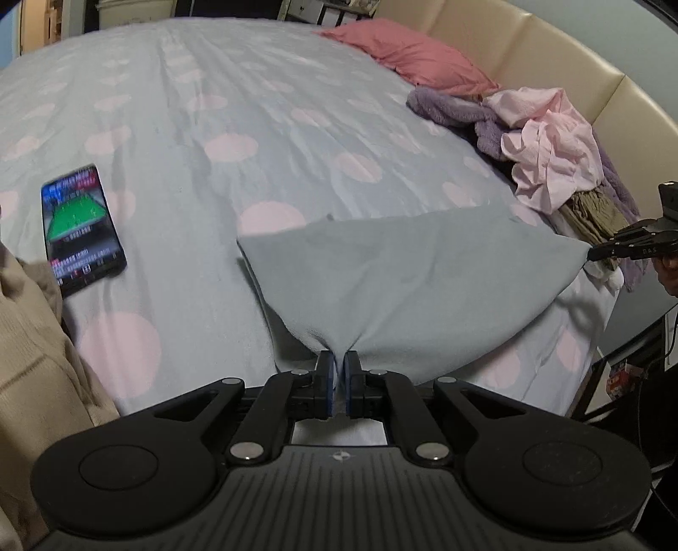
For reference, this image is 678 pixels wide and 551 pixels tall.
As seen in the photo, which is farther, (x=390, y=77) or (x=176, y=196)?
(x=390, y=77)

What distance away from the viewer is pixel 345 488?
50 mm

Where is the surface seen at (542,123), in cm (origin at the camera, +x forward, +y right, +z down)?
(54.7, 45.8, -37.0)

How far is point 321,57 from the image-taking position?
2.626ft

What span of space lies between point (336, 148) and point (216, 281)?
0.958ft

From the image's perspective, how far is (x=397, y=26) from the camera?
1054 millimetres

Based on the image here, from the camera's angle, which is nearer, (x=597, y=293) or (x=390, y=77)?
(x=597, y=293)

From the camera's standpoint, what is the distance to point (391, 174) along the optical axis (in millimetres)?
451

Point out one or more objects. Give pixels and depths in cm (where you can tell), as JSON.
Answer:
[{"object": "red pillow", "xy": [415, 55], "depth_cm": 92.3}, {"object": "folded grey garment", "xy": [406, 271], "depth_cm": 27.2}, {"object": "cream headboard", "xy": [550, 55], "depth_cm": 80.7}, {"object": "beige garment", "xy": [34, 373]}, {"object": "purple fleece", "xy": [449, 110], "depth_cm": 64.9}, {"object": "lit phone", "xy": [80, 226], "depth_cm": 22.2}]

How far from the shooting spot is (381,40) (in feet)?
3.292

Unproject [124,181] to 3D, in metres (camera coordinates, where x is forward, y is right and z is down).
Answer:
(0.282, -0.243, -0.117)

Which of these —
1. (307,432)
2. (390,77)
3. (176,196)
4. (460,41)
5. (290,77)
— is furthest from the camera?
(460,41)

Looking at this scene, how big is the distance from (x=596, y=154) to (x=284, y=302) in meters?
0.797

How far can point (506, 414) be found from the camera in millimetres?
72

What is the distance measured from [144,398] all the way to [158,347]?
0.041 m

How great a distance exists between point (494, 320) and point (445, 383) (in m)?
0.195

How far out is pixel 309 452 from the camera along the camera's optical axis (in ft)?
0.199

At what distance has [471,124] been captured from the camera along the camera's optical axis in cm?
67.7
